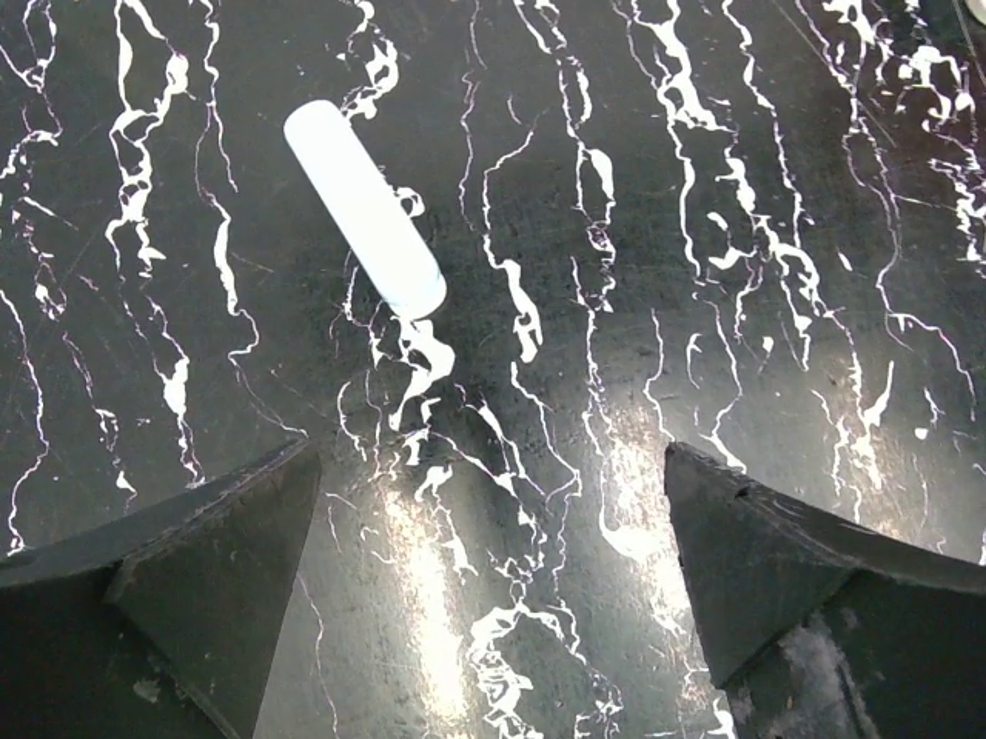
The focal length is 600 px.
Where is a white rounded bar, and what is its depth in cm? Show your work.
Position in the image: (365, 208)
Opposite edges: (302, 105), (430, 312)
Apparent size = √((430 − 302)² + (312 − 105)²) = 243 px
True size ≈ 10.9 cm
Distance = focal length × true size ÷ apparent size = 600 × 10.9 ÷ 243 = 26.9 cm
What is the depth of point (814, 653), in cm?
8.0
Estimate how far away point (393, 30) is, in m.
0.310
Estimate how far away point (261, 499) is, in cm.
11.4
